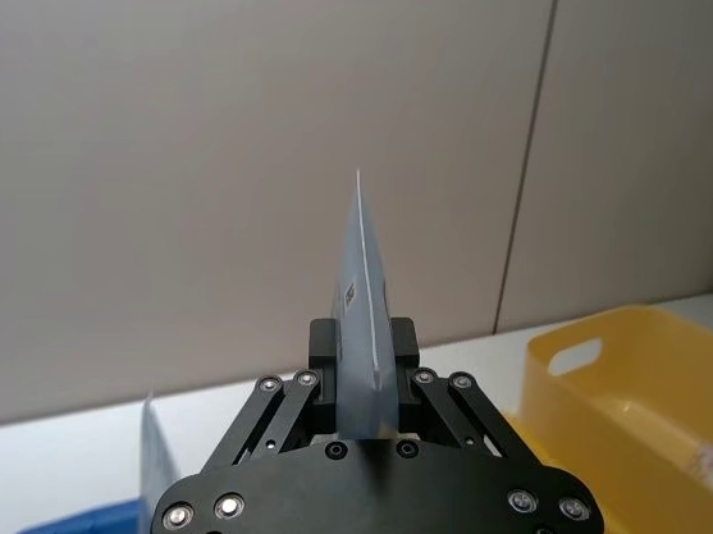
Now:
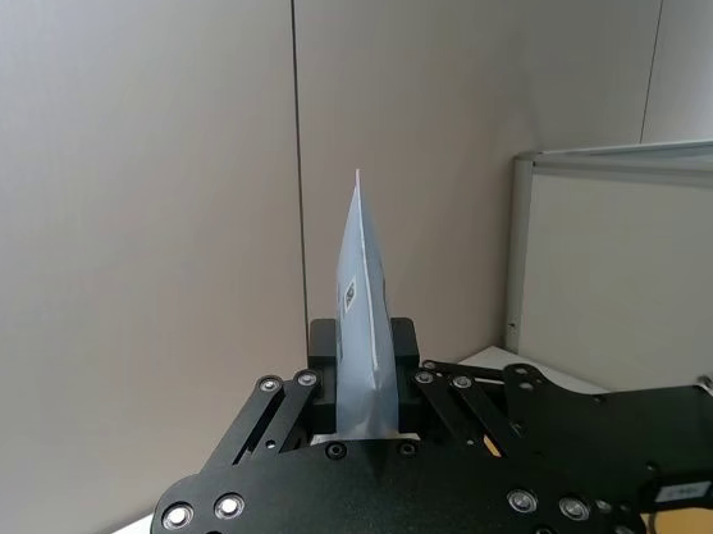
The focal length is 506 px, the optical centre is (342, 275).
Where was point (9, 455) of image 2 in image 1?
[245, 277]
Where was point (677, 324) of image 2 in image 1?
out of view
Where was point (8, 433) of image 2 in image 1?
[247, 257]
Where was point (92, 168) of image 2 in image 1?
[352, 12]
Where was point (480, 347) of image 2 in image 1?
[698, 290]
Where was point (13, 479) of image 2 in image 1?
[245, 299]
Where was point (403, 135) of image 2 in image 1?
[678, 13]
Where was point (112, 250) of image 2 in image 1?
[354, 101]
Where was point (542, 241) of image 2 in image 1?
out of view
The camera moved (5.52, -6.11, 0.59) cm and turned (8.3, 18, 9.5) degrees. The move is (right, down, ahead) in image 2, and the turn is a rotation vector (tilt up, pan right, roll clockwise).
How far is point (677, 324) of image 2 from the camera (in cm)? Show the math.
Match in image 1: out of view, so can't triangulate
Depth ≈ 76.8 cm
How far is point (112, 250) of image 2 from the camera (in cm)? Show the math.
Match in image 1: (354, 101)
Lens distortion: small
With the camera's turn undone = (354, 101) rotated by (-8.3, -18, -9.5) degrees = (170, 187)
Parallax in y = 187 − 250 = -63 px
Pixels from centre = 187 − 275 = -88 px
Depth = (focal length × move down − pixels from centre × move ahead) ÷ parallax = (506 × (-6.11) − (-88) × 0.59) ÷ (-63) = (-3091.66 − (-51.92)) ÷ (-63) = -3039.74 ÷ (-63) = 48.2 cm
